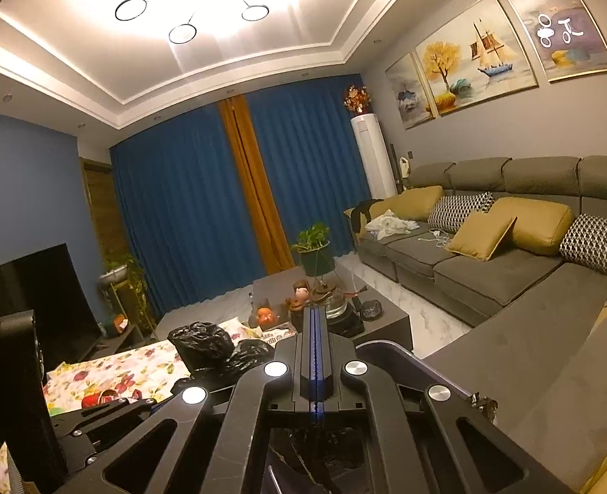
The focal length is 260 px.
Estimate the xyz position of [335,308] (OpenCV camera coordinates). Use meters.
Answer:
(0.130, 0.251, 1.062)

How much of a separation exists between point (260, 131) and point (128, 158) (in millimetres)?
1831

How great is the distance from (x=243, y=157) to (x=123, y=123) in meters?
1.64

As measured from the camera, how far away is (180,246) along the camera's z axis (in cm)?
312.7

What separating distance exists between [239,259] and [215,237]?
1.375 feet

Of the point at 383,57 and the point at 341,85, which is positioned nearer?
the point at 383,57

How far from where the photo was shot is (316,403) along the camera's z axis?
70 mm

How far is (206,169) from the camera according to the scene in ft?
10.06

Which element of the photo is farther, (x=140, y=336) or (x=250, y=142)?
(x=250, y=142)

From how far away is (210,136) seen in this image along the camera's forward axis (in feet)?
9.89

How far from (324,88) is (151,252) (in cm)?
314.3

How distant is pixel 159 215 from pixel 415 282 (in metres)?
3.00

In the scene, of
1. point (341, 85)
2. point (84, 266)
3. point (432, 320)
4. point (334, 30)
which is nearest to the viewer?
point (432, 320)

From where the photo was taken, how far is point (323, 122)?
320.8cm

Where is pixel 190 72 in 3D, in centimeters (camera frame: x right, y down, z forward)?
(-127.0, -193.4, 229.8)

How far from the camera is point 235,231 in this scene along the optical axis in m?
3.24

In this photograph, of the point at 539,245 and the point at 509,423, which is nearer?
the point at 509,423

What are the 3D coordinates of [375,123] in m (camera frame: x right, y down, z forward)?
(0.892, -1.548, 2.989)

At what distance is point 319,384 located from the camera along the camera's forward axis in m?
0.07

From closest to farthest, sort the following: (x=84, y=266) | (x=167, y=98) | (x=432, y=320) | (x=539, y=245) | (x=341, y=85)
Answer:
(x=539, y=245)
(x=432, y=320)
(x=84, y=266)
(x=167, y=98)
(x=341, y=85)

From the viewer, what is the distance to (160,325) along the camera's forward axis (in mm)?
2783

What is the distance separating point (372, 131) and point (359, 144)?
254mm

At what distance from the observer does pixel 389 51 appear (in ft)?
7.70
